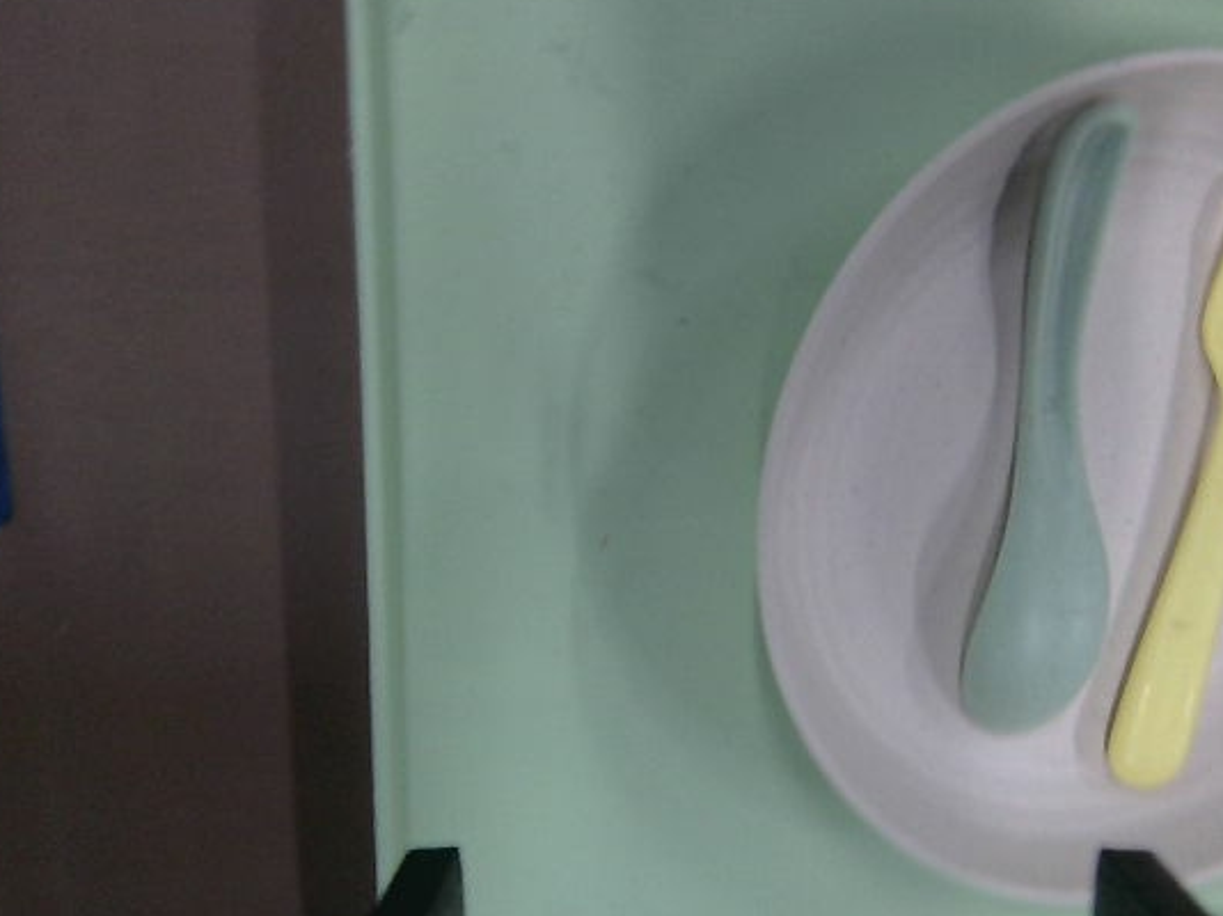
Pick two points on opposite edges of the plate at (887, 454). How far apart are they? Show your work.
Real size ≈ 19.7 cm
Edge pixels: (1077, 74), (1077, 898)
Size in pixels = 898 - 74 = 824 px
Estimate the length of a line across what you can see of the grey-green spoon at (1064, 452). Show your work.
Real size ≈ 14.6 cm
Edge pixels: (1020, 728), (1120, 106)
Size in pixels = √((1120 - 1020)² + (728 - 106)²) = 630 px
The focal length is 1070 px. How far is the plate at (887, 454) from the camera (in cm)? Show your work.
Distance from the camera = focal length × real size / size in pixels = 1070 × 19.7 / 824 = 25.6 cm
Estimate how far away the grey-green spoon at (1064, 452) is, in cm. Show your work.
Distance from the camera = focal length × real size / size in pixels = 1070 × 14.6 / 630 = 24.8 cm
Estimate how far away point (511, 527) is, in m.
0.22
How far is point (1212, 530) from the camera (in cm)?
26.2
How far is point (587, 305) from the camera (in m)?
0.22
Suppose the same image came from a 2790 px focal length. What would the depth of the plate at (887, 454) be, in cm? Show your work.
Distance from the camera = focal length × real size / size in pixels = 2790 × 19.7 / 824 = 66.7 cm
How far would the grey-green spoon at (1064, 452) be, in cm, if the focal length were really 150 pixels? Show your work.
Distance from the camera = focal length × real size / size in pixels = 150 × 14.6 / 630 = 3.5 cm
